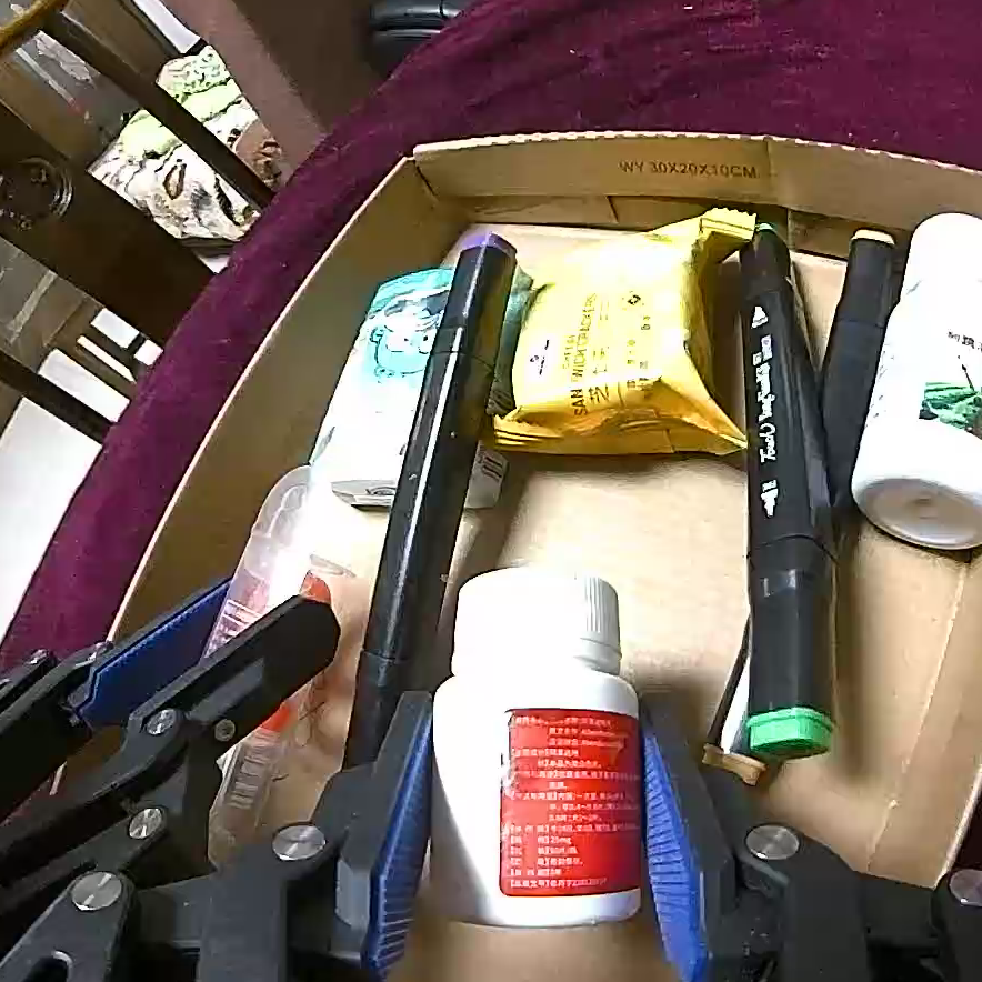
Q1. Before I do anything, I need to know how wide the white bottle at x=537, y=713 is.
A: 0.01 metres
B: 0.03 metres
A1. B: 0.03 metres

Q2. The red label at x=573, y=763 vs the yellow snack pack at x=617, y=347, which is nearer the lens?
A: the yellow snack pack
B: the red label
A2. B: the red label

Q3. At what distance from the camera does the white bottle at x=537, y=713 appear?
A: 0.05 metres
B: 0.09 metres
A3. B: 0.09 metres

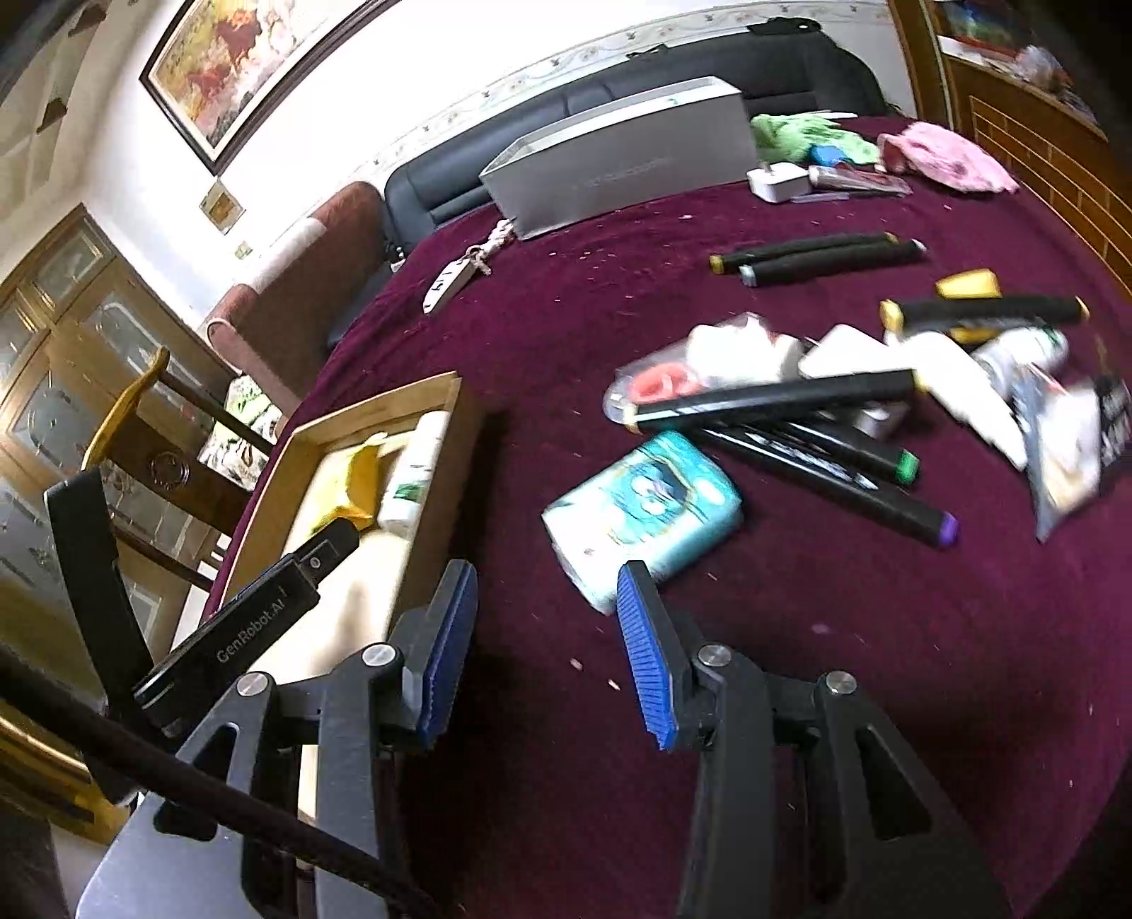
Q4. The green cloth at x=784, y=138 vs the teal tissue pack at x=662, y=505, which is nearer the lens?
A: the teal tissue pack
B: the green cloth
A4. A: the teal tissue pack

